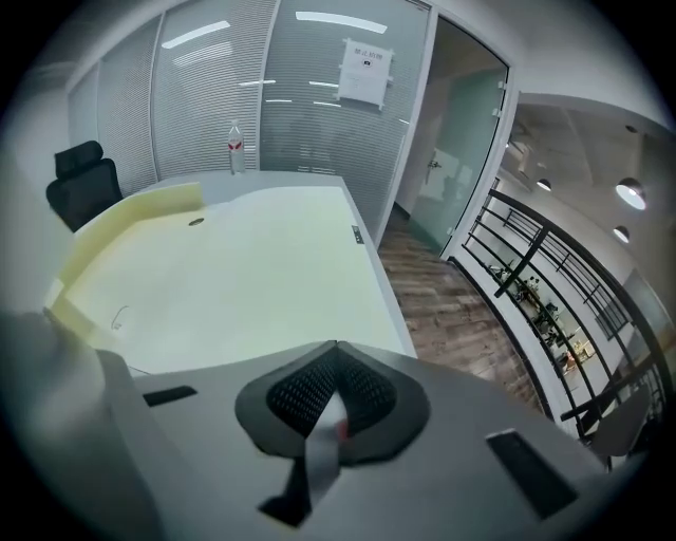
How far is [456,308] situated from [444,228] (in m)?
0.97

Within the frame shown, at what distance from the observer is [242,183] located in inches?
17.39

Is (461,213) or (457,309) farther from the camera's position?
(461,213)

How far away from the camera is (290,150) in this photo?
967 millimetres

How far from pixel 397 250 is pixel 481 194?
1.05 m

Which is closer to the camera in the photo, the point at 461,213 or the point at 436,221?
the point at 461,213

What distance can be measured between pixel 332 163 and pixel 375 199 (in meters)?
0.46

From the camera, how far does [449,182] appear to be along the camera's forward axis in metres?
1.49

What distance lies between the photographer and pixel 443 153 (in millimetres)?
1491

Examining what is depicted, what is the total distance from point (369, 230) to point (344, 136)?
0.82 m

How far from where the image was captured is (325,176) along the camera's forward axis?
0.65 m

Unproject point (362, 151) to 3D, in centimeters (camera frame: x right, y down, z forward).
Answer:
(16.6, -84.1, 101.3)

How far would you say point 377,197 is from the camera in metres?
1.25

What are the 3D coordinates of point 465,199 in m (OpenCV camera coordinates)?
(1.304, -0.699, 1.333)

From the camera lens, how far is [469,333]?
0.96 m

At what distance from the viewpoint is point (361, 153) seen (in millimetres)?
1021

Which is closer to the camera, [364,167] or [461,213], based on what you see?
[364,167]

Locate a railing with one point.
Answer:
(527,255)

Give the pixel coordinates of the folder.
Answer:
[212,276]
